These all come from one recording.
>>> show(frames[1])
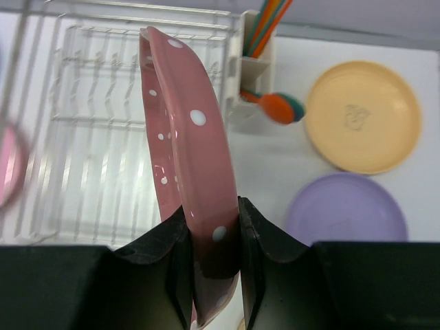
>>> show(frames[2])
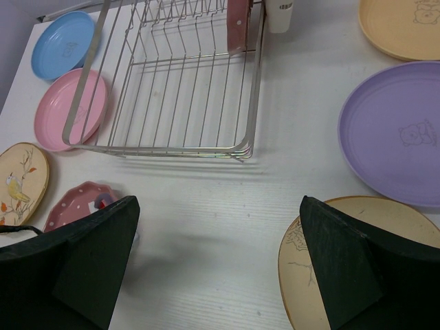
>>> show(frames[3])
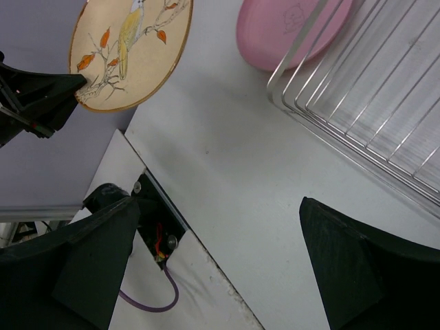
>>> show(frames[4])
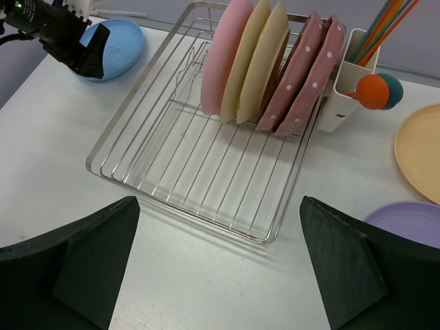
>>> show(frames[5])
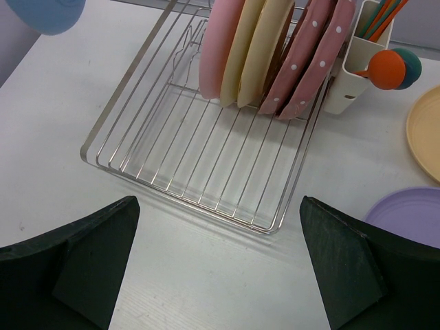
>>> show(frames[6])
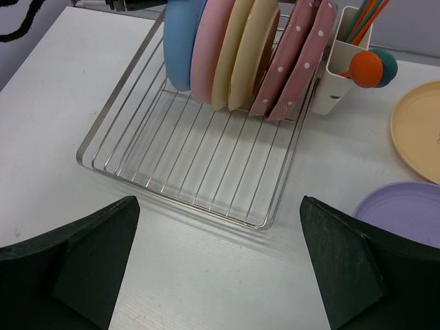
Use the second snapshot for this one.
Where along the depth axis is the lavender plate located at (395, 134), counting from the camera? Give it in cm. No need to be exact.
36 centimetres.
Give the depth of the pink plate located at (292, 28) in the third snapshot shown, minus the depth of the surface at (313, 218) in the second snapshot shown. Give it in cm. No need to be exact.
31 centimetres.
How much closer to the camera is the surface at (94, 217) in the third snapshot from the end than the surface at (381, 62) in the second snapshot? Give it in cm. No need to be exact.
29 centimetres.
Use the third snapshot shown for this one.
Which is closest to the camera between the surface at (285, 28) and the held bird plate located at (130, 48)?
The held bird plate located at (130, 48).
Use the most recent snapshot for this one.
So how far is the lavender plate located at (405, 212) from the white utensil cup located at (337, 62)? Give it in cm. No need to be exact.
24 centimetres.
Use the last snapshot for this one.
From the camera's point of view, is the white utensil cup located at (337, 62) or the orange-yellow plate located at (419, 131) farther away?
The orange-yellow plate.
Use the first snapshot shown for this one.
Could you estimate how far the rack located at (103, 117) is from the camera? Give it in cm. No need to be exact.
47 centimetres.
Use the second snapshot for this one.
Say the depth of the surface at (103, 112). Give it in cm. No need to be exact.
54 centimetres.
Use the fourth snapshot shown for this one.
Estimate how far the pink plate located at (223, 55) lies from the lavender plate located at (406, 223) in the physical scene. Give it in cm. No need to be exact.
37 centimetres.
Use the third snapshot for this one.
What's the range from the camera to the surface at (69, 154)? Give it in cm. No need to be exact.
72 centimetres.
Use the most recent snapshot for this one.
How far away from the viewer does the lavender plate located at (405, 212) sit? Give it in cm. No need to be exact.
40 centimetres.
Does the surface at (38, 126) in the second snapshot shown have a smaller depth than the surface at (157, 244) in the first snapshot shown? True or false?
False.
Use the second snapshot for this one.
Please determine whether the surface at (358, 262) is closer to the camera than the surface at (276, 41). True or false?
True.
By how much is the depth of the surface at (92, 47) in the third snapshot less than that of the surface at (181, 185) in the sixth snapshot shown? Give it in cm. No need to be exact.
12 centimetres.
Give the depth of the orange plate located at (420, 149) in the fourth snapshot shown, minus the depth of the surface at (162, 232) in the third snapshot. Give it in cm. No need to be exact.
-13 centimetres.
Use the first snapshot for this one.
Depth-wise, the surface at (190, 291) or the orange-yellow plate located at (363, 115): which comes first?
The surface at (190, 291).
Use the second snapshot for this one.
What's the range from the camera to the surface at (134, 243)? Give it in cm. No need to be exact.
45 centimetres.
